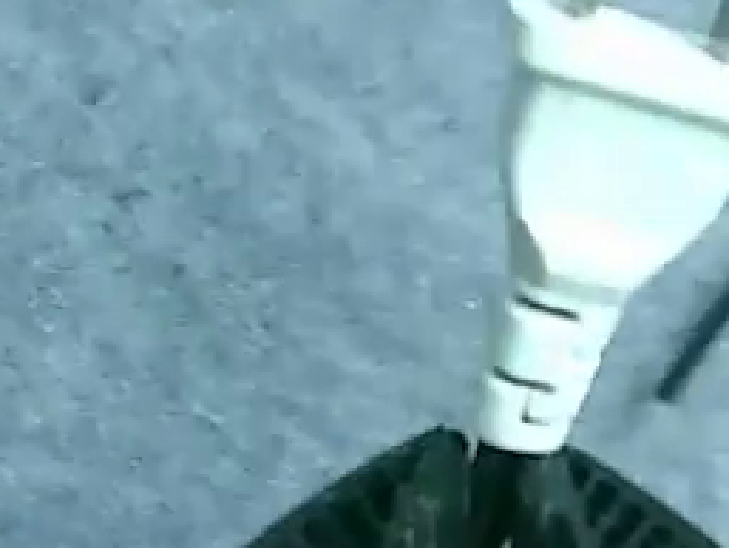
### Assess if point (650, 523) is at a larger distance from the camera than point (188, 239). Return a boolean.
False

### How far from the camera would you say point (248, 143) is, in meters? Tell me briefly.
The camera is 0.183 m from point (248, 143).

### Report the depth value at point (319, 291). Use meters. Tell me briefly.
About 0.187 m.

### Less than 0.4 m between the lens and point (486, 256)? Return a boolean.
True

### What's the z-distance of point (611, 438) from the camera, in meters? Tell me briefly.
Around 0.187 m.

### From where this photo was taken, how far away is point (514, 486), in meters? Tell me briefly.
Close to 0.123 m.

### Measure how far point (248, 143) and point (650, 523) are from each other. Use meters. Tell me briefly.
Somewhere around 0.092 m.

